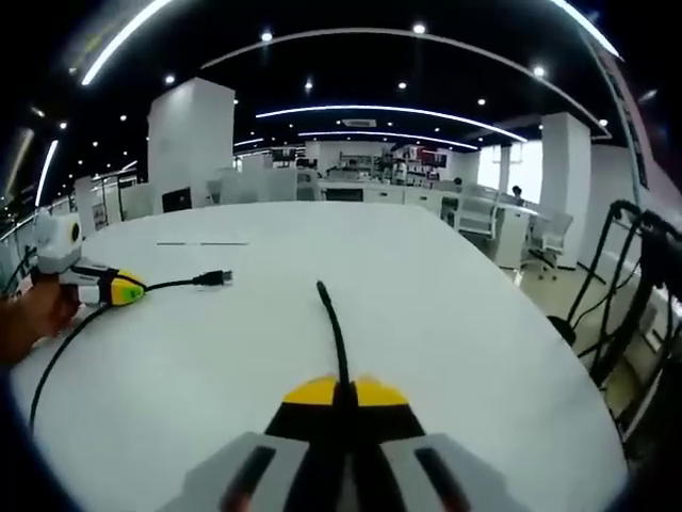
need distance the spot at pixel (466, 128) to the spot at pixel (424, 333)
[meters] Number only. Answer: 6.4
depth of the spot at pixel (466, 128)
[meters] Number only. Answer: 4.3
Tell me the distance from the camera to the spot at pixel (415, 143). [meters] Number only. Answer: 5.1
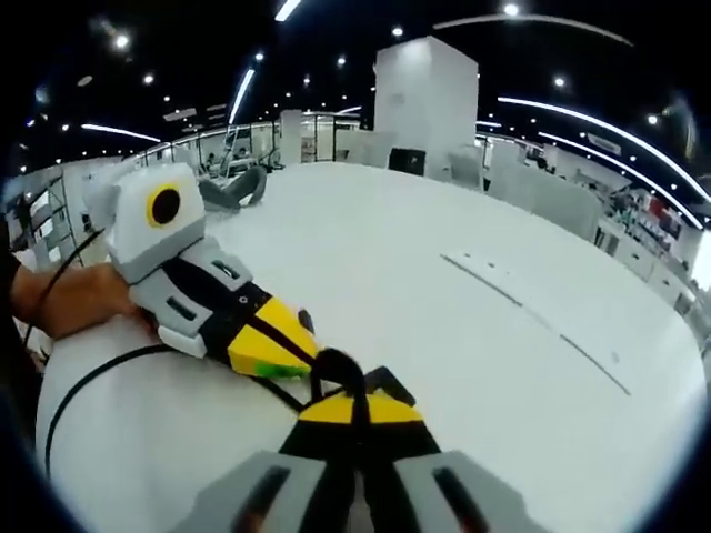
need distance the spot at pixel (398, 142) to the spot at pixel (323, 195)
[meters] Number only. Answer: 2.5
depth of the spot at pixel (422, 133)
[meters] Number only. Answer: 2.2
Tell me the distance from the camera to the spot at pixel (231, 99). [meters] Number only. Answer: 3.6
